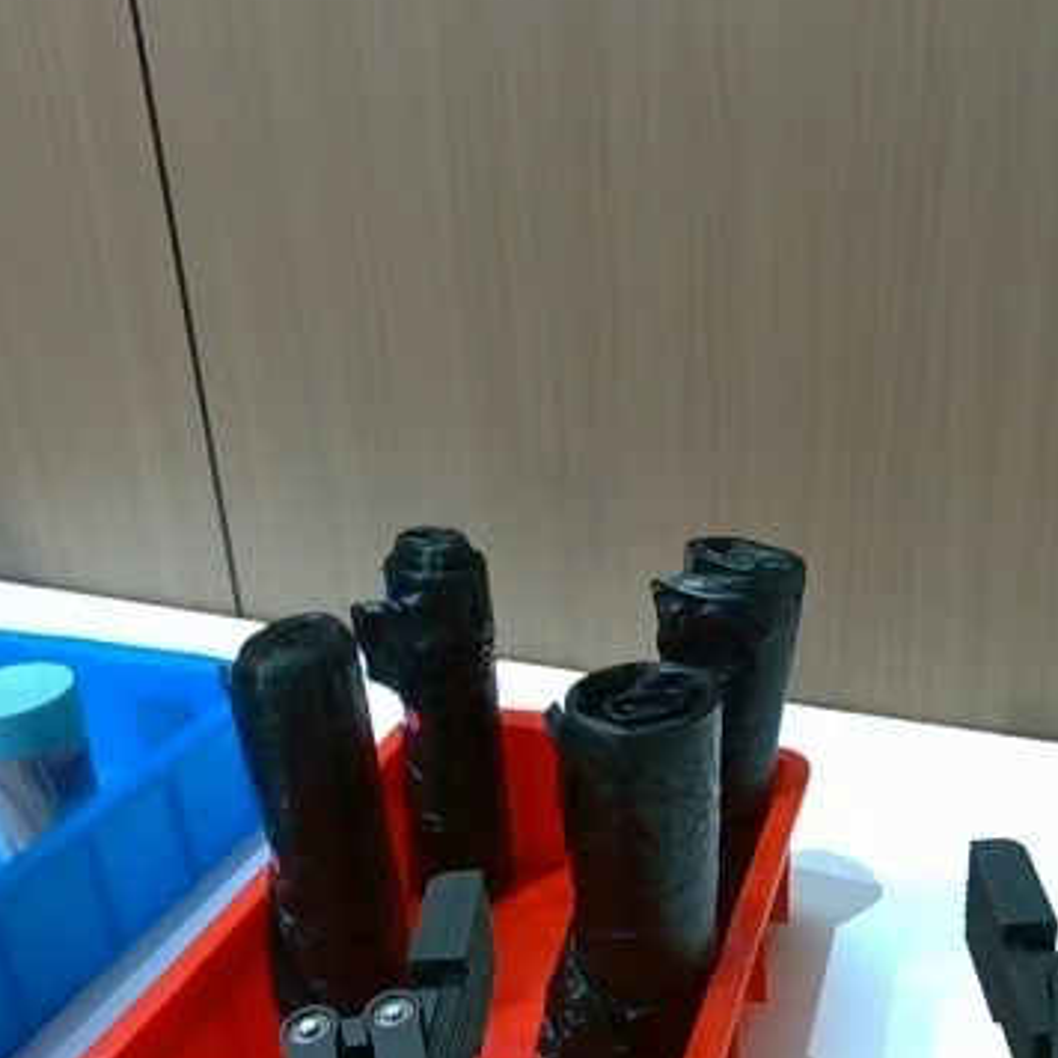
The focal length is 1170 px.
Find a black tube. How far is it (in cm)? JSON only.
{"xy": [637, 729], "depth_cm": 32.4}
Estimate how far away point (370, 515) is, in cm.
70.3
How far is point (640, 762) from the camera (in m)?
0.32
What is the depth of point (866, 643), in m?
0.63
